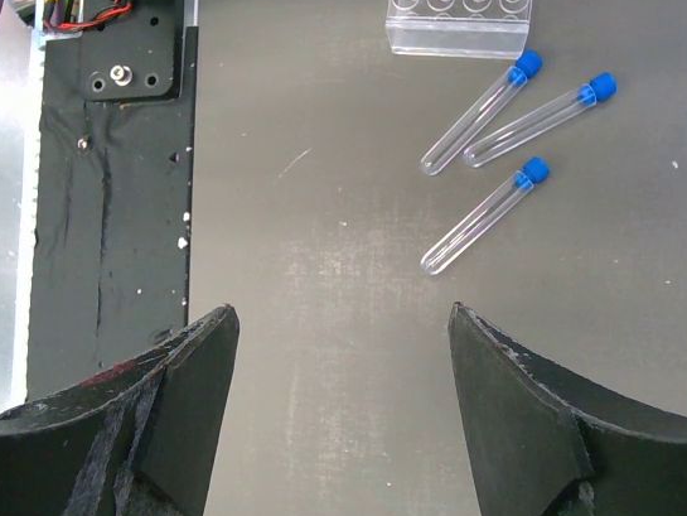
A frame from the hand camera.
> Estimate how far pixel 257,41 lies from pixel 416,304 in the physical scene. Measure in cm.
19.6 cm
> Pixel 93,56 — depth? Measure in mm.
333 mm
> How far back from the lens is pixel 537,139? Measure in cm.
27.5 cm
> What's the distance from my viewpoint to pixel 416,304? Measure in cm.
28.7 cm
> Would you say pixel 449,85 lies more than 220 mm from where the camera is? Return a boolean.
True
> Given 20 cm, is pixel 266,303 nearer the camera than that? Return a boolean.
False
